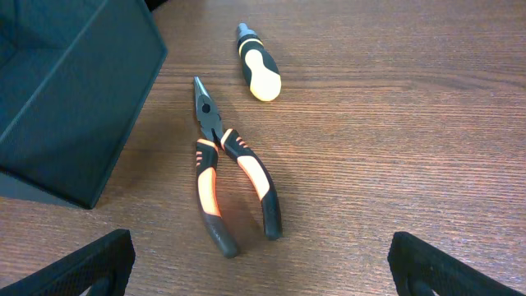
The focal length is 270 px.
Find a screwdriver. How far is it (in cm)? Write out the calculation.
Position in the image: (260, 68)
Edges: (242, 68), (270, 55)
Apparent size = √((270 - 242)² + (68 - 55)²) = 31 px
Physical size ≈ 2.6 cm
Distance = focal length · physical size / apparent size = 270 · 2.6 / 31 = 22.6 cm
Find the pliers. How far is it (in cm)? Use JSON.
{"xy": [219, 138], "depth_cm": 21.1}
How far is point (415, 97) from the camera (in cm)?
22.5
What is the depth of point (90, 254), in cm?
7.4
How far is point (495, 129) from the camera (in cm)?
20.2
